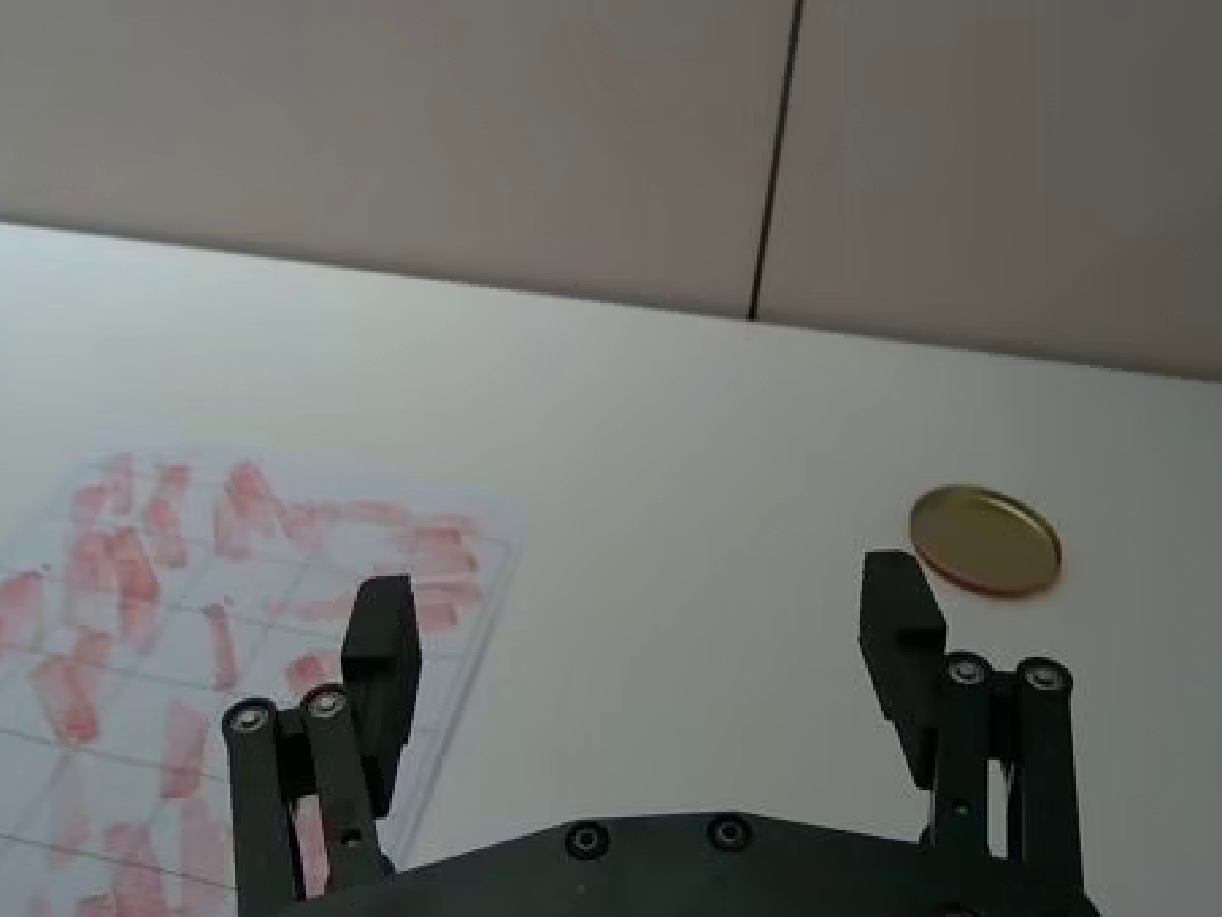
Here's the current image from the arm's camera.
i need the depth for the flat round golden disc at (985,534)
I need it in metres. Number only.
0.459
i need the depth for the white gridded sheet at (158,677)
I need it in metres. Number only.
0.385
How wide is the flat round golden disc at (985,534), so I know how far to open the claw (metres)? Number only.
0.065
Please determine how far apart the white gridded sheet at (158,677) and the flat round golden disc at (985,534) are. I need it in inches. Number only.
13.3
